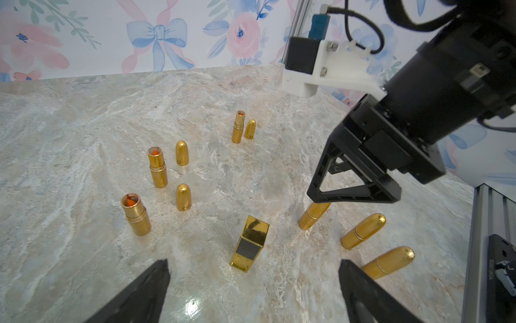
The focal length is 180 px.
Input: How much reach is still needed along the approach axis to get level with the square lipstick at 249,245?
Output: 2.2 in
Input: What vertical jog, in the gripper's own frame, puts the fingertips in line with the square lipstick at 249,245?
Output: down: 2.0 in
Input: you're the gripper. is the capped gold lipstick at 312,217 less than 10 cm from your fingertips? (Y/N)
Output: N
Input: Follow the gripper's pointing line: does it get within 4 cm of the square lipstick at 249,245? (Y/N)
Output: N
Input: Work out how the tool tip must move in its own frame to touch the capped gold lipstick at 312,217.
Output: right: 3.1 in / down: 3.4 in / forward: 5.1 in
